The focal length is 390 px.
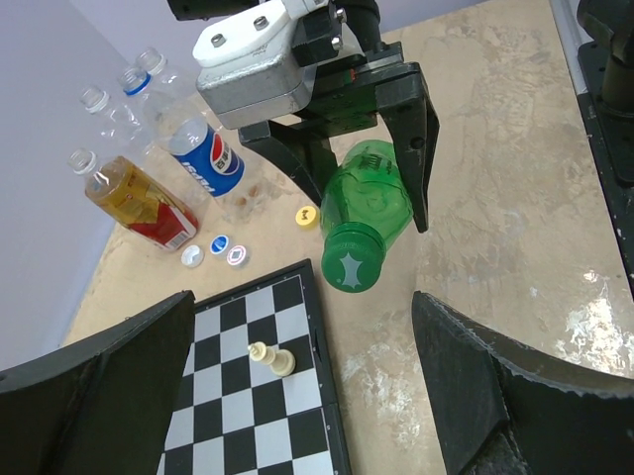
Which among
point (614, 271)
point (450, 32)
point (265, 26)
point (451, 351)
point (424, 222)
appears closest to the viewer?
point (451, 351)

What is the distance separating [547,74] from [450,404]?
0.48m

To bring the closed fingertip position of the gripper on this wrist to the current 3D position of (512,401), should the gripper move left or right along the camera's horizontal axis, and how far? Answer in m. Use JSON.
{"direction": "right", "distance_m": 0.044}

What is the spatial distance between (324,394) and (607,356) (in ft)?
0.77

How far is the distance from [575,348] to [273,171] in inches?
16.64

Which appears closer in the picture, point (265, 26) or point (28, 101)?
point (265, 26)

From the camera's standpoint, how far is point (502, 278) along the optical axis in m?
0.36

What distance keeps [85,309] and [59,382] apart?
61.1cm

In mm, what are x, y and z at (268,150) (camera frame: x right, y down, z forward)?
(-31, -52, 224)

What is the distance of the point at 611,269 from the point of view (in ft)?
1.07

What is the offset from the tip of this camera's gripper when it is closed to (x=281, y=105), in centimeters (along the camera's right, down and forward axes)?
(-0.8, -7.8, 0.4)

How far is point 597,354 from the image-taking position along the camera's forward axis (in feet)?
0.99

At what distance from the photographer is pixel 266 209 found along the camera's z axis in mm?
533

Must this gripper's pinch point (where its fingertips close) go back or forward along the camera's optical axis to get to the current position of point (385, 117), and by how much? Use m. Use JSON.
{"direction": "forward", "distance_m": 0.047}

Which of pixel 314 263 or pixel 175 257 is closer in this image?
pixel 314 263

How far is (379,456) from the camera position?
328 mm

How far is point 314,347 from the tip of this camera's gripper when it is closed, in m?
0.24

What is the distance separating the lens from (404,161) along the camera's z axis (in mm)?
226

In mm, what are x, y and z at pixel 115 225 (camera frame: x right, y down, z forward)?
(-364, -27, 671)

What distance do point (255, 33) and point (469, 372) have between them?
134mm

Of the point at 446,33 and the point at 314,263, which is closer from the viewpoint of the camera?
the point at 314,263

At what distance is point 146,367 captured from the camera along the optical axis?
10.7 cm

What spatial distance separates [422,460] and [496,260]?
0.19 meters

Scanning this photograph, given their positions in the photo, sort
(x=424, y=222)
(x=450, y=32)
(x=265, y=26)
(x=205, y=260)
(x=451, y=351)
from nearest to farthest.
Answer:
(x=451, y=351), (x=265, y=26), (x=424, y=222), (x=205, y=260), (x=450, y=32)

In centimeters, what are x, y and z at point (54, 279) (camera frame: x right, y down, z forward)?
(-42.1, 6.1, 59.9)

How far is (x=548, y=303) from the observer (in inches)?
13.15

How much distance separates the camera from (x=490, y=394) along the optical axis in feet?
0.27
